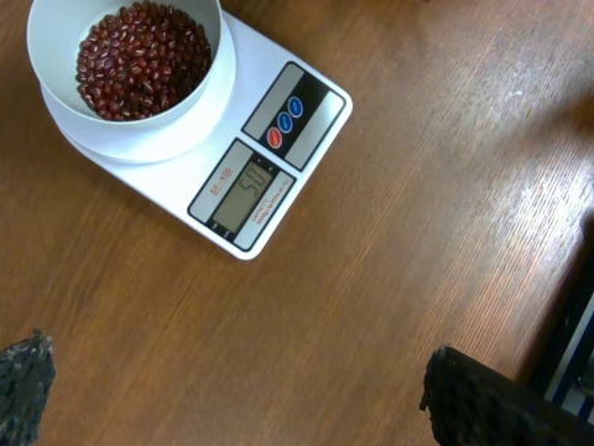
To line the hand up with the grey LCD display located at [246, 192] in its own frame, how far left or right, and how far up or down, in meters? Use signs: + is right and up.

(0.001, -0.039)

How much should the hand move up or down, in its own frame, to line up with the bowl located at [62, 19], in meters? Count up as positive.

0.078

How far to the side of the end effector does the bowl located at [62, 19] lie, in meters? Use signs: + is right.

-0.124

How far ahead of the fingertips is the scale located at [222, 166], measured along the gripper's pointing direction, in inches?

8.5

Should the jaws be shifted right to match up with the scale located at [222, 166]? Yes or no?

no

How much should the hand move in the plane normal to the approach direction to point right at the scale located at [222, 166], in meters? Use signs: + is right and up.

(-0.017, -0.021)

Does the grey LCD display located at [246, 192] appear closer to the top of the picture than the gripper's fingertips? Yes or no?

yes

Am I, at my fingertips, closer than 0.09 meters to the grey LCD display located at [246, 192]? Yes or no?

no

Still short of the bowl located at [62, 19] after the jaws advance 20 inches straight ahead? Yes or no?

no

